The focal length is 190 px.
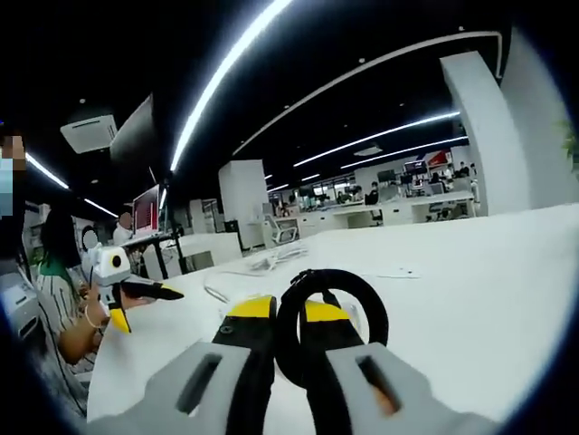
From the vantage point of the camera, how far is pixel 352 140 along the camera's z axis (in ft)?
15.228

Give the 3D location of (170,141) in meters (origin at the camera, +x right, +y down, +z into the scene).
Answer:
(-2.406, -1.513, 3.134)

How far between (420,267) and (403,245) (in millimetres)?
210

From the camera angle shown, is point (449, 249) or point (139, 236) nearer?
point (449, 249)

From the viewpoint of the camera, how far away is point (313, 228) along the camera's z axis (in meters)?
3.066

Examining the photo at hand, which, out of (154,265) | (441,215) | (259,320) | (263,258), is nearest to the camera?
(259,320)

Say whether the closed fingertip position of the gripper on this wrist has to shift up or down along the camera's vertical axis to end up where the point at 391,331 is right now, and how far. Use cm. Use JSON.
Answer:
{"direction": "down", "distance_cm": 9.6}

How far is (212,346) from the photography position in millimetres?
60

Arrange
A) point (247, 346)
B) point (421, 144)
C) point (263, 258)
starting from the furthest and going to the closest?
point (421, 144) > point (263, 258) > point (247, 346)

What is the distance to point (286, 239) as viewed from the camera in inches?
132.24

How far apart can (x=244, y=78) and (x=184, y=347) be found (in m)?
2.987

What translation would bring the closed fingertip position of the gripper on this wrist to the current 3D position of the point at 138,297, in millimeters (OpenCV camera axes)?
(-308, 106, 136)

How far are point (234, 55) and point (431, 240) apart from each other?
2317mm

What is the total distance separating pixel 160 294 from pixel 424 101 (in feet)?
15.082

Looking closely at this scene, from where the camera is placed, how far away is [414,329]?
17.3cm

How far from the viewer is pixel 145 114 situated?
0.651 m

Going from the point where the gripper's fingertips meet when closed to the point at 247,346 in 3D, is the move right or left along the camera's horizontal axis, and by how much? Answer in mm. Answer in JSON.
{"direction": "left", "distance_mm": 29}

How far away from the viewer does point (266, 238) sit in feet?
13.218

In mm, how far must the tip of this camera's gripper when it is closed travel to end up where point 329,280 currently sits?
34

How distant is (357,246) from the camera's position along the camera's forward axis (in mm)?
659

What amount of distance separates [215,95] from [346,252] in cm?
303.8

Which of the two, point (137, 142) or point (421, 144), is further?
point (421, 144)

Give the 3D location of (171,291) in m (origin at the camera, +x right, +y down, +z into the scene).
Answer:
(-0.218, 0.140, 0.286)

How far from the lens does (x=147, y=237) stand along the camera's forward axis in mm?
689

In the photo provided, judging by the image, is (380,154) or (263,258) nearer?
(263,258)

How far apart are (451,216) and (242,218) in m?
4.265

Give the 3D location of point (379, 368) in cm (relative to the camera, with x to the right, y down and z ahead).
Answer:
(3.2, 5.4, 4.5)
